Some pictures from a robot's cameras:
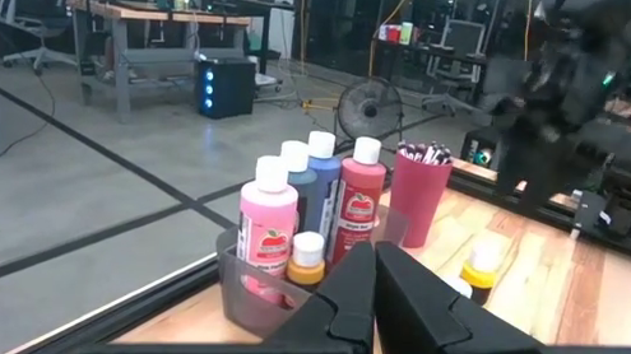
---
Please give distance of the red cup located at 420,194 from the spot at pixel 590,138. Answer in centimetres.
23.3
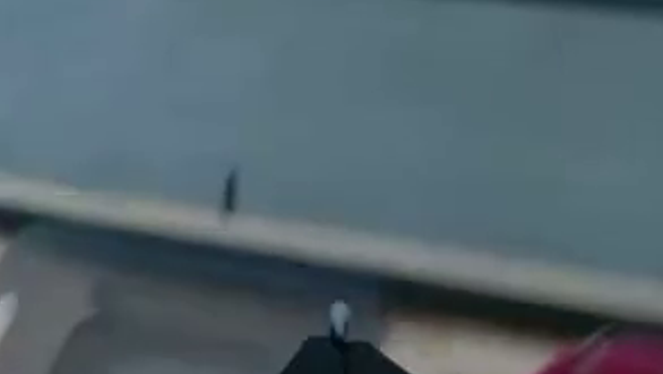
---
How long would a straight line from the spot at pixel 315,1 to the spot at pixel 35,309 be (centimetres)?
160.8
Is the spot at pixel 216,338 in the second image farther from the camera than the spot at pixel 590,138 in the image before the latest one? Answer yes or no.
Yes.
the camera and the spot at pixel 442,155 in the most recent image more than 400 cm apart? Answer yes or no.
No.
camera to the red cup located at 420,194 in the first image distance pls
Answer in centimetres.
53.2
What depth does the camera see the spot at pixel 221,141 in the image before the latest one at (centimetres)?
322.3
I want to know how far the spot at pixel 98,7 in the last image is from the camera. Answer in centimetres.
195.0
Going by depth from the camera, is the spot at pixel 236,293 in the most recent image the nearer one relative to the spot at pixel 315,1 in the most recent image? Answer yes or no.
Yes.
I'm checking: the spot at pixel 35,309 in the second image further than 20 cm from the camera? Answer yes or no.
Yes.
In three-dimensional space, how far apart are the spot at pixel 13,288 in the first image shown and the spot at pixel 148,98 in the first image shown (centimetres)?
266.8
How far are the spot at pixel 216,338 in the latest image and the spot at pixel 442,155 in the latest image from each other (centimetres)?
124.3
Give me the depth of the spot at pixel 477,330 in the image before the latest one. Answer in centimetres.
6.0
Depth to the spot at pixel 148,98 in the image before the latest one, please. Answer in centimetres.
395.0
